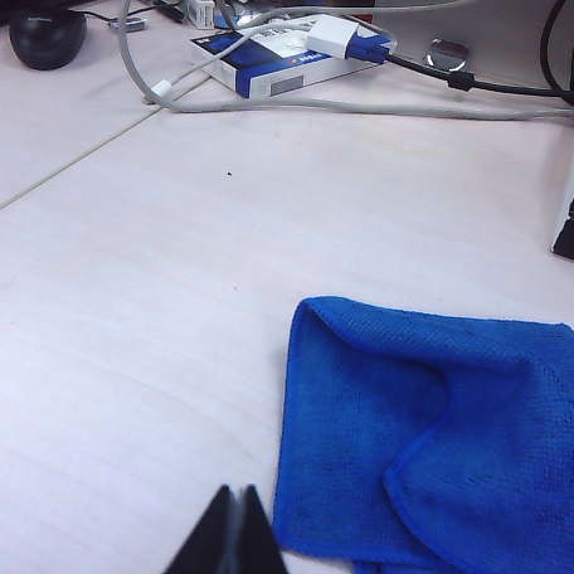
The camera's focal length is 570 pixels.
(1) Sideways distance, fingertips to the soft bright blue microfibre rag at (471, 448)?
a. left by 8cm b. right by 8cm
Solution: b
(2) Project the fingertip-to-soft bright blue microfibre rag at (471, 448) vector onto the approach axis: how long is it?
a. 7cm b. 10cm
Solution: b
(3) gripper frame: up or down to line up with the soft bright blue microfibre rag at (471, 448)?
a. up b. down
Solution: b
